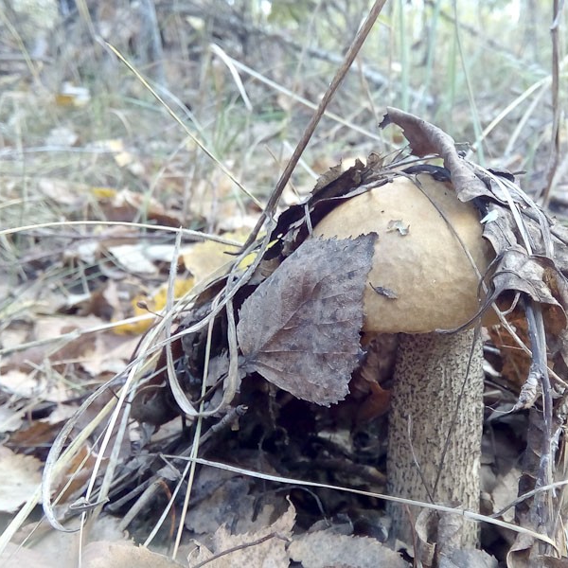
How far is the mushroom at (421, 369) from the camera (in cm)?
16.7
